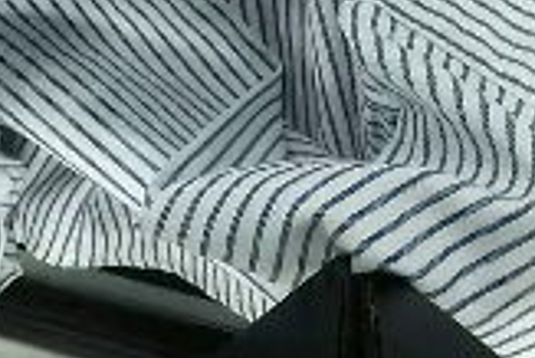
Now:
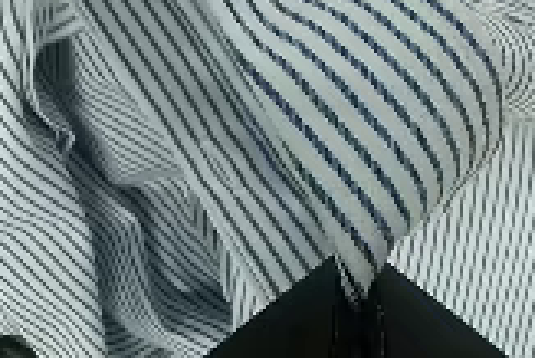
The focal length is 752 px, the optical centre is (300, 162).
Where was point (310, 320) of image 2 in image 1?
on the gripper
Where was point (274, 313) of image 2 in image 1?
on the gripper
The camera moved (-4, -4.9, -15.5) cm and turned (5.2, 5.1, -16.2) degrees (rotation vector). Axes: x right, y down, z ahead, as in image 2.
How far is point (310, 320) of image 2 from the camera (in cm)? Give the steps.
Same point in image 1: it moves with the camera, so can't triangulate
Depth ≈ 12.7 cm
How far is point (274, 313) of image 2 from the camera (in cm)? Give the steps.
Same point in image 1: it moves with the camera, so can't triangulate
Depth ≈ 12.9 cm
